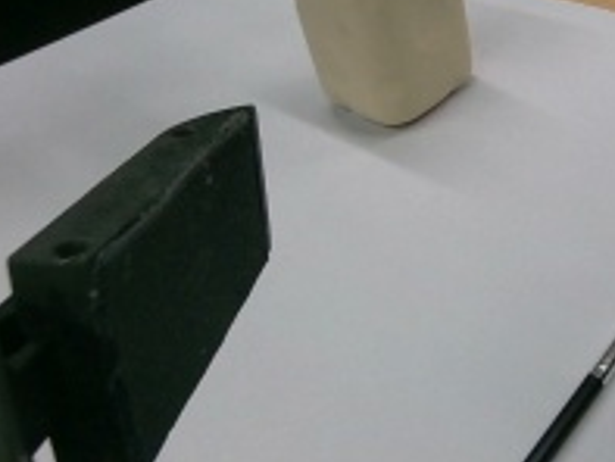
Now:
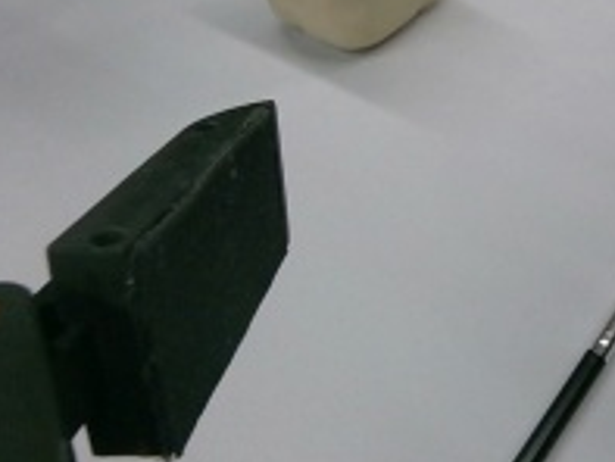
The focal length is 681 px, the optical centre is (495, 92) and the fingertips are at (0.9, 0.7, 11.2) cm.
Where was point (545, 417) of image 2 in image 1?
[544, 436]
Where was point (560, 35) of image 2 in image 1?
[574, 111]
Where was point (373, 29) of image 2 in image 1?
[410, 107]
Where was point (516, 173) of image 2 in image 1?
[531, 227]
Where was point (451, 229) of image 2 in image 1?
[470, 275]
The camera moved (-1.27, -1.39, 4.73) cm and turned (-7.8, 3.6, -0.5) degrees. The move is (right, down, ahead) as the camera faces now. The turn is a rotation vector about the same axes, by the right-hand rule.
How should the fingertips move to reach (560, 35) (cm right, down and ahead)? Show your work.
Match in image 1: (574, 111)
Lens distortion: small
Without the rotation = (574, 111) rotated by (7.8, -3.6, 0.5) degrees = (531, 19)
Shift in x = 531 - 560 = -29 px
Pixels from centre = 531 - 495 = 36 px
Depth = (focal length * move right - pixels from centre * move ahead) / shift = (681 * (-1.27) - 36 * 4.73) / (-29) = (-864.87 - 170.28) / (-29) = -1035.15 / (-29) = 35.7 cm
Right of the camera = (x - centre x) * depth / focal length = (560 - 495) * 35.7 / 681 = 3.4 cm
Down from the camera = (y - centre y) * depth / focal length = (35 - 92) * 35.7 / 681 = -3.0 cm
From the fingertips = (right, down, depth) - fingertips = (3.4, -3.0, 35.7) - (0.9, 0.7, 11.2) = (2.5, -3.7, 24.5) cm
Between the fingers? no
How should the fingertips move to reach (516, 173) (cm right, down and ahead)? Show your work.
Match in image 1: (531, 227)
Lens distortion: small
Without the rotation = (531, 227) rotated by (7.8, -3.6, 0.5) degrees = (487, 133)
Shift in y = 133 - 173 = -40 px
Pixels from centre = 133 - 92 = 41 px
Depth = (focal length * move down - pixels from centre * move ahead) / shift = (681 * (-1.39) - 41 * 4.73) / (-40) = (-946.59 - 193.93) / (-40) = -1140.52 / (-40) = 28.5 cm
Right of the camera = (x - centre x) * depth / focal length = (516 - 495) * 28.5 / 681 = 0.9 cm
Down from the camera = (y - centre y) * depth / focal length = (173 - 92) * 28.5 / 681 = 3.4 cm
From the fingertips = (right, down, depth) - fingertips = (0.9, 3.4, 28.5) - (0.9, 0.7, 11.2) = (0.0, 2.7, 17.3) cm
Between the fingers? no
